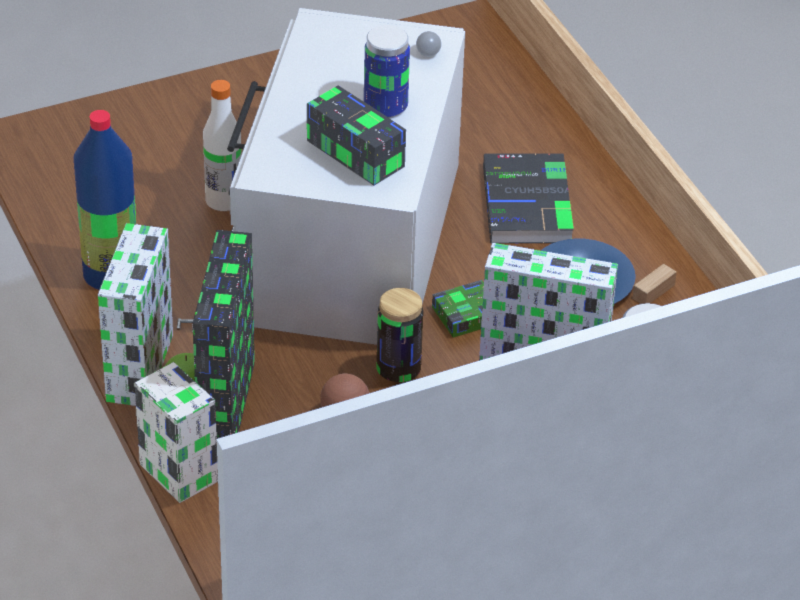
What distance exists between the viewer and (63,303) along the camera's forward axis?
12.751 feet

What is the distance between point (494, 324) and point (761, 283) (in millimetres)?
447

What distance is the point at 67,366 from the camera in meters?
5.123

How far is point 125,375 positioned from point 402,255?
0.442m

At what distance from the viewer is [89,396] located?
16.604 feet

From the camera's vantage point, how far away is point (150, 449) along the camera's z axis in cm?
358.4

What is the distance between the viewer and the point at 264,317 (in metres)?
3.840

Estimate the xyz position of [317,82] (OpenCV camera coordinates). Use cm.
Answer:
(-12.7, -33.4, 386.5)

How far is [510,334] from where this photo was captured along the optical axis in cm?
363.5

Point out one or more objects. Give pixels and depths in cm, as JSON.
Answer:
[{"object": "jar", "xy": [387, 69], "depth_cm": 373.8}, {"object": "box", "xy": [135, 311], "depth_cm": 359.4}]

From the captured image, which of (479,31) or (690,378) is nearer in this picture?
(690,378)

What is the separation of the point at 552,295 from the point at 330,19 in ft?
2.258

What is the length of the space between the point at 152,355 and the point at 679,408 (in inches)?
31.37

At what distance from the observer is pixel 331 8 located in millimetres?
6052

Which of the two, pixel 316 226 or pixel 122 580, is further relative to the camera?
pixel 122 580

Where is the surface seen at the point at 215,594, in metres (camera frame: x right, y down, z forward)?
(-0.253, 0.405, 3.461)

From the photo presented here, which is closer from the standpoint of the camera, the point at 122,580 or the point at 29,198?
the point at 29,198

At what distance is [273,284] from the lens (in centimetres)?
379.0
